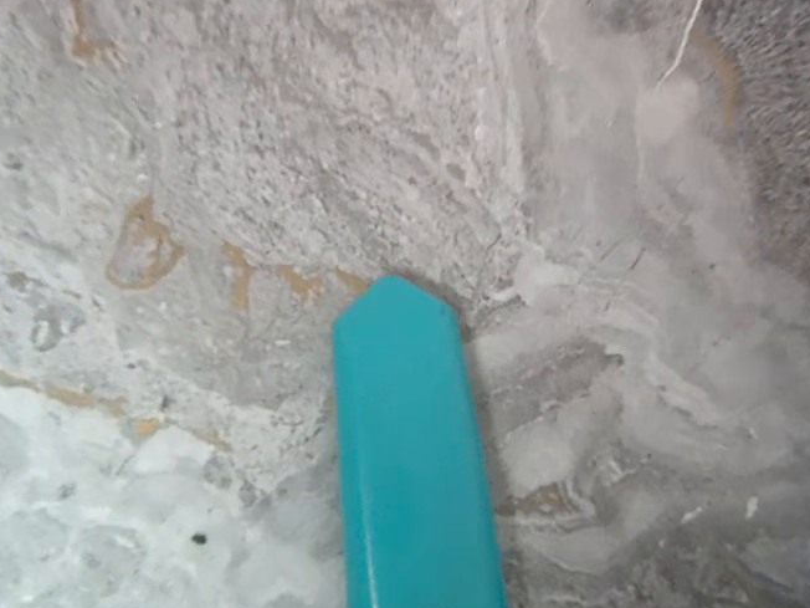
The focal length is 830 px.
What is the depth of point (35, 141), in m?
0.161
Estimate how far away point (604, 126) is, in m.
0.172
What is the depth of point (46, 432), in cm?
15.3
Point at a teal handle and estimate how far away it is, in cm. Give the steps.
Position in the image: (421, 546)
Edges: (348, 586), (500, 576)
Apparent span = sqrt((500 - 348)**2 + (586 - 576)**2) = 152 px
Real span ~ 2.5 cm
Depth = focal length * real span / apparent span = 830 * 2.5 / 152 = 13.7 cm
